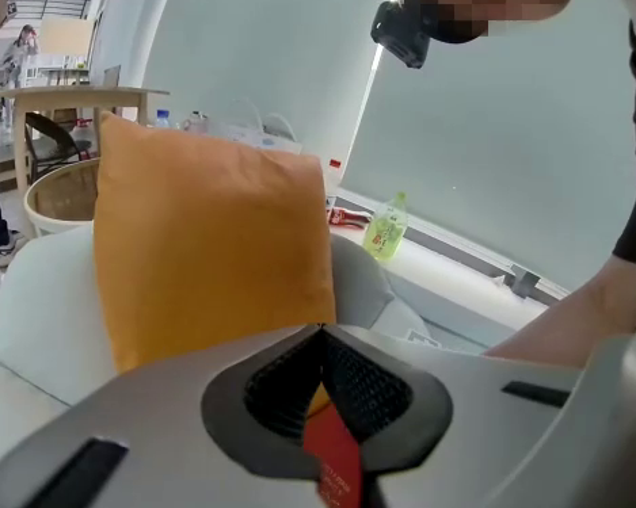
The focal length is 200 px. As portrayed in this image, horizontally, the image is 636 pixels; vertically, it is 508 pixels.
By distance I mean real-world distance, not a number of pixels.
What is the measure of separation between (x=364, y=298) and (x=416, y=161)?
0.481m

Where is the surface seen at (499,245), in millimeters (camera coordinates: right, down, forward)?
(654, -5, 602)

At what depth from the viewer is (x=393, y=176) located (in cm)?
65.9

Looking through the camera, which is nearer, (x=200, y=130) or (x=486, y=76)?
(x=486, y=76)

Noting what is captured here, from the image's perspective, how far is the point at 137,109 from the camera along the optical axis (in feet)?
2.081

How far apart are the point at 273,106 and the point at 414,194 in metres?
0.697

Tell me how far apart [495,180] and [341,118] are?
0.596 meters

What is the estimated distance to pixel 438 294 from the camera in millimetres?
541

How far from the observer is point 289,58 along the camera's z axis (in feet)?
2.004

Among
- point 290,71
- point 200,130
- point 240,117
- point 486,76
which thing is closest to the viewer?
point 486,76

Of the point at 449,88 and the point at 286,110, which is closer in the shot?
the point at 449,88

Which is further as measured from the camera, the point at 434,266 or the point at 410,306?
the point at 434,266

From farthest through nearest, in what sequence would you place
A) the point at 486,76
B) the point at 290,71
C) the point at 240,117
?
1. the point at 240,117
2. the point at 290,71
3. the point at 486,76

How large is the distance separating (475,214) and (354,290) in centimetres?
50.4

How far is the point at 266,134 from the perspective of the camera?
2.470ft

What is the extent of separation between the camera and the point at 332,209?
70.3 centimetres

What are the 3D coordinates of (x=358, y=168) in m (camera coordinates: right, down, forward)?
(0.151, -0.311, 0.699)

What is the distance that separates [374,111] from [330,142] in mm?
216

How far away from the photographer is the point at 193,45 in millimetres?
720

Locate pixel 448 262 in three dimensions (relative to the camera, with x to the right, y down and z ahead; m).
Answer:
(0.509, 0.045, 0.735)

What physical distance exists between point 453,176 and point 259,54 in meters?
0.968

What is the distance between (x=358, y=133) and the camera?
643mm

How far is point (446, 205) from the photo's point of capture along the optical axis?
627mm
